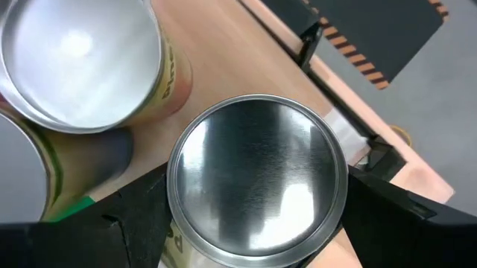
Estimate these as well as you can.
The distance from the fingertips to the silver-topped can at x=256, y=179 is 0.6 inches.
